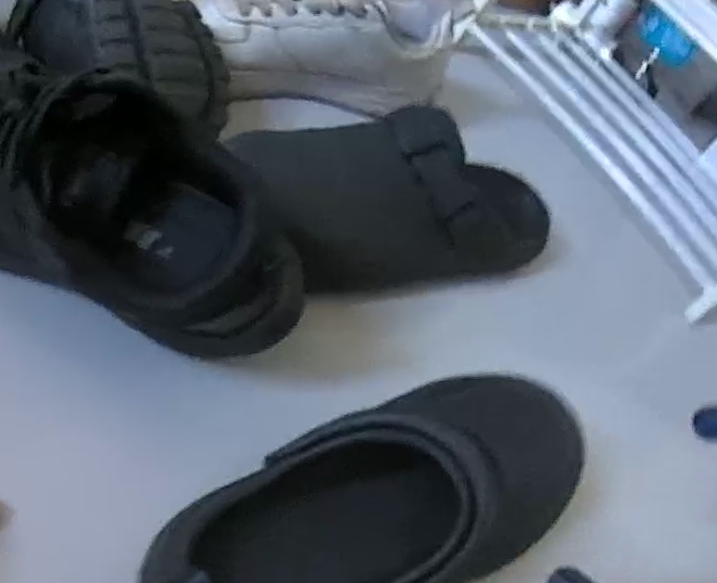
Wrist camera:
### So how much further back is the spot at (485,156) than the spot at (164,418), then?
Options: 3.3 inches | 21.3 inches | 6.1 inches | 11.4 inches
11.4 inches

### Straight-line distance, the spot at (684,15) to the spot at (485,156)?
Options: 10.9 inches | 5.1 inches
10.9 inches

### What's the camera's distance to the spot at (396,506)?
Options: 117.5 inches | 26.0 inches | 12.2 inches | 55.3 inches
12.2 inches

